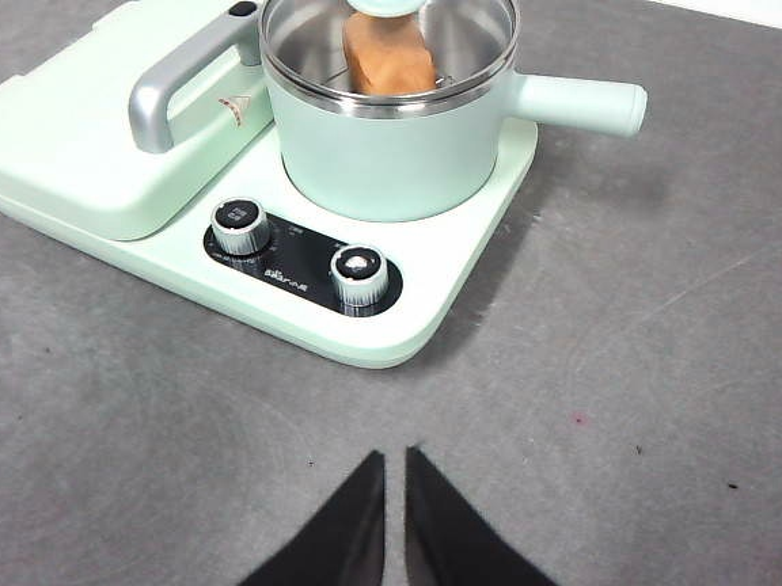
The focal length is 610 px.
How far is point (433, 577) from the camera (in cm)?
8.6
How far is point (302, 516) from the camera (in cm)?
34.3
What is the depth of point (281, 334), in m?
0.37
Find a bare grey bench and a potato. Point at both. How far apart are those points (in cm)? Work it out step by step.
Bare grey bench: pixel (655, 406), depth ≈ 38.3 cm
Potato: pixel (387, 59), depth ≈ 36.9 cm
Offset across the image ≈ 26.9 cm
Depth offset = 38.3 − 36.9 = 1.4 cm
Distance = √(offset across the image² + depth offset²) = √(26.9² + 1.4²) = 26.9 cm
